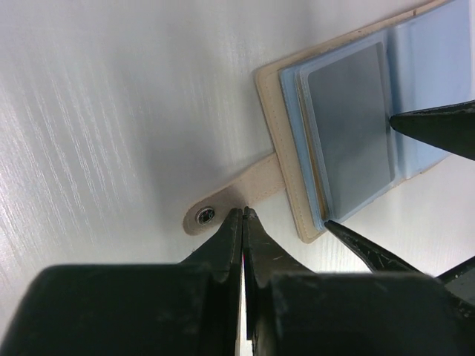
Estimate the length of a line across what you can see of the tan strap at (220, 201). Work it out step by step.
True span ≈ 5.7 cm
Opposite edges: (182, 220), (280, 172)
Apparent span = √((280 - 182)² + (220 - 172)²) = 109 px
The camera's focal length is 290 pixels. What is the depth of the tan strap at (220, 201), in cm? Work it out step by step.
Depth = focal length · true span / apparent span = 290 · 5.7 / 109 = 15.2 cm
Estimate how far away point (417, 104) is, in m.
0.18
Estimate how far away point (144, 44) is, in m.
0.11
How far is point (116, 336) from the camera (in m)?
0.03
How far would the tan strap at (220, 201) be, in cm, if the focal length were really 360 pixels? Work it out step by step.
Depth = focal length · true span / apparent span = 360 · 5.7 / 109 = 18.8 cm
